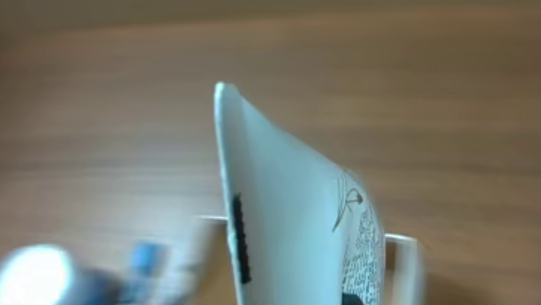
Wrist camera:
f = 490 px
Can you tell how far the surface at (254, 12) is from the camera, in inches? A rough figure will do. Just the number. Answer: 27
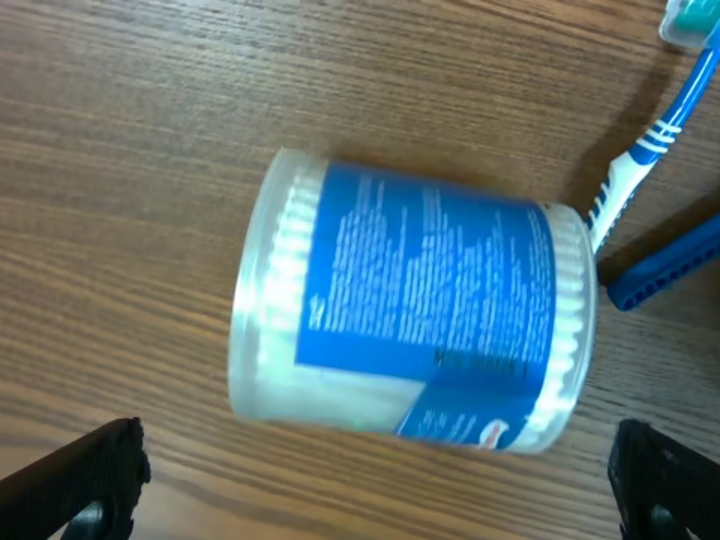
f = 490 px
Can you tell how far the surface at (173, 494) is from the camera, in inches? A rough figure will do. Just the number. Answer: 10
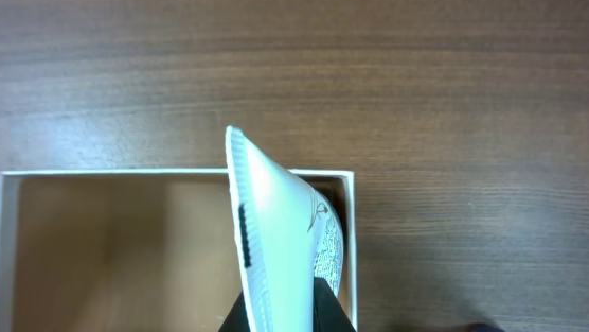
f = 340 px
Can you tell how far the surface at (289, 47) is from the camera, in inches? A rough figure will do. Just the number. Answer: 11
